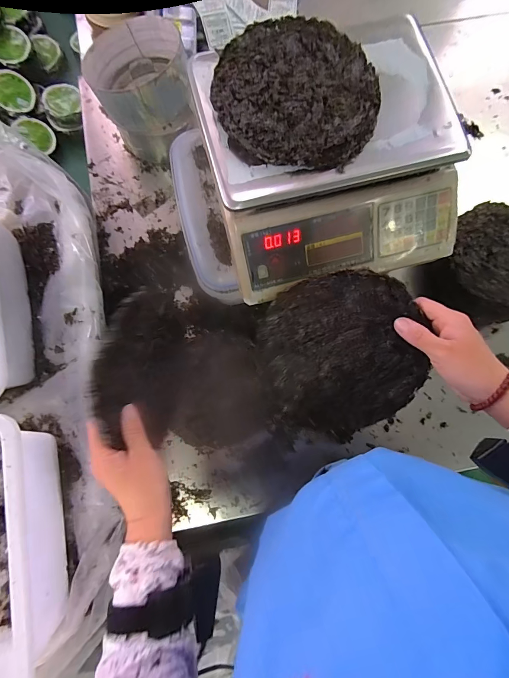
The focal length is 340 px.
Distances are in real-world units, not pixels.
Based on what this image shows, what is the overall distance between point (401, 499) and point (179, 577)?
0.781 feet

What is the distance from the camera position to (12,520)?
334mm

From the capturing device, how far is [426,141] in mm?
431

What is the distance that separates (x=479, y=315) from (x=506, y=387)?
0.417 m

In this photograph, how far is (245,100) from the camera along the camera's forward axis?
413 millimetres

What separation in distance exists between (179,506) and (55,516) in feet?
0.798

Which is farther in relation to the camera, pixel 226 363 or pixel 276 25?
pixel 226 363

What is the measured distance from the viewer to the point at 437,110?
17.53 inches

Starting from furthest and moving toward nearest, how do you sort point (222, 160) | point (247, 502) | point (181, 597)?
point (247, 502) > point (222, 160) > point (181, 597)

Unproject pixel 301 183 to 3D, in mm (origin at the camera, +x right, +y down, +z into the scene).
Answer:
(60, -198, 426)

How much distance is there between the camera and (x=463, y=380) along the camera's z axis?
1.070 feet

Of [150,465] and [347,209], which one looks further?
[347,209]

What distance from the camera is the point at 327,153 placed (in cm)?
40.8

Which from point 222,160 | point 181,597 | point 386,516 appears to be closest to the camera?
point 386,516

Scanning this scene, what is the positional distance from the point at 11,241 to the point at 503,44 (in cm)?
119.1

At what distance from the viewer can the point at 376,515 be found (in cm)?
24.7

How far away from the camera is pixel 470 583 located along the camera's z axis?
187mm

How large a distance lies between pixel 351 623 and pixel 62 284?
54.1 cm

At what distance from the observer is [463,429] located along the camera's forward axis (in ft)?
2.116

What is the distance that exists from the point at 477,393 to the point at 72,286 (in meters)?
0.553

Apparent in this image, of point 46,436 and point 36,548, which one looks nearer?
point 36,548

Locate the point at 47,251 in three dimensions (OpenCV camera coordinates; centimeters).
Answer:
(-31.9, -13.6, 51.7)

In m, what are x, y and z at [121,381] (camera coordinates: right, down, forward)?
(-0.139, 0.044, 0.350)
